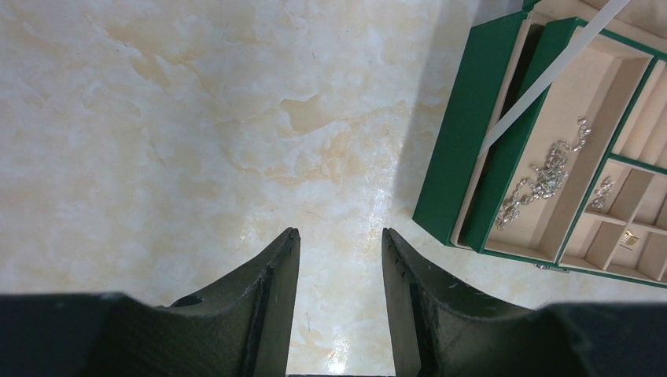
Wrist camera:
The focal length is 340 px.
[request] closer to camera: the point at 358,269 or the point at 306,50?
[reply] The point at 306,50, I think.
[request] What is the Euclidean distance between the point at 26,261 and the point at 306,50? Roughly is fine.
[reply] Around 26 centimetres.
[request] Give the depth of the point at 26,261 relative to the camera. Roughly is fine.
[reply] About 25 centimetres from the camera.
